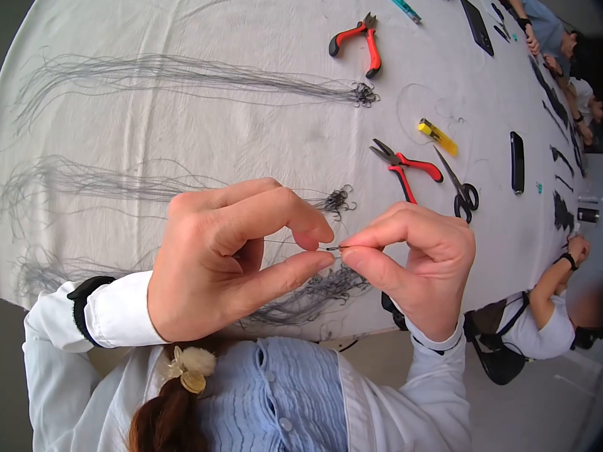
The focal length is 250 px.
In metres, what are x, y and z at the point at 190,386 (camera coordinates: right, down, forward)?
(-0.078, 0.117, 0.140)

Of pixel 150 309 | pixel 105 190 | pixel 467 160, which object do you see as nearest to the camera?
pixel 150 309

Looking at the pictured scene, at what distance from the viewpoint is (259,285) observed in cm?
12.4

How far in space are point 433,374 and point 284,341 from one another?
19.9cm

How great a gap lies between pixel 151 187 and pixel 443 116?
1.332 ft

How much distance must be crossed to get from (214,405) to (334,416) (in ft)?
0.304

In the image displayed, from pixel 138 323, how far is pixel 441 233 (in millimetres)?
181

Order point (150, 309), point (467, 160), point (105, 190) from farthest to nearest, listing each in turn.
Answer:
point (467, 160) → point (105, 190) → point (150, 309)

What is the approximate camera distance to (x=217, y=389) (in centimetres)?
16.5

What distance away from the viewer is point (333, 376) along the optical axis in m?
0.207

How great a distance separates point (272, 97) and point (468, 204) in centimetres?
33.5

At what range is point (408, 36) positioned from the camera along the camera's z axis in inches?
11.15

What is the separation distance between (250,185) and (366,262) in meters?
0.075

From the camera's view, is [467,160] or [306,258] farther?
[467,160]

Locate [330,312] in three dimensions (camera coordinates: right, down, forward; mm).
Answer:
(37, 107, 295)

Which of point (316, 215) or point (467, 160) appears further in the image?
point (467, 160)

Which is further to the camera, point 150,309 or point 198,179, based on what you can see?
point 198,179

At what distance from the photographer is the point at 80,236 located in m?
0.196

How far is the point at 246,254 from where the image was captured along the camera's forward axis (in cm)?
14.6

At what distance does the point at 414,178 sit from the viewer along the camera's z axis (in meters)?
0.307

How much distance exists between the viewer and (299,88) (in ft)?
0.814

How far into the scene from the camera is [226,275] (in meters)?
0.115

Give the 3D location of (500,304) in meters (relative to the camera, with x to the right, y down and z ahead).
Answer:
(0.886, 0.347, 0.802)
